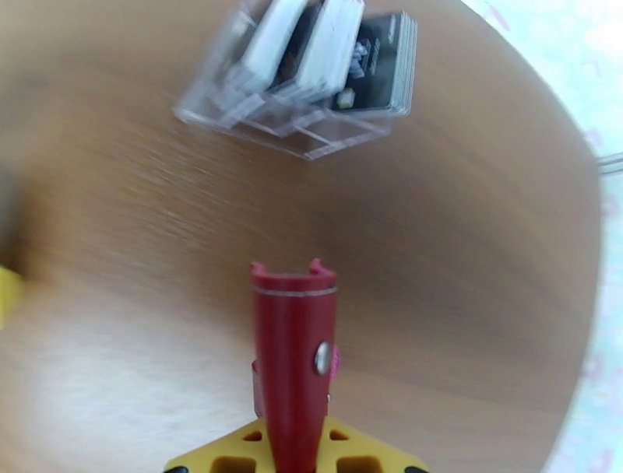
What depth would a depth sensor at the camera report for the wooden table at pixel x=466, y=257 in centimetres? Answer in JSON.
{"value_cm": 25.7}

distance from camera to pixel x=297, y=244 in centimetres? Answer in JSON.
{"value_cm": 20.8}

Please tell me whether pixel x=243, y=251 or the credit cards at pixel x=342, y=54 is farther from the camera. Answer in JSON.
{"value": "pixel x=243, y=251"}

I'd like the distance from the camera to pixel x=103, y=195. I need it in centimetres. Answer in JSON.
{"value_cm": 16.8}

Where along the depth axis is pixel x=101, y=341, counting from the camera in centimetres? Answer in JSON.
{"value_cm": 16.5}

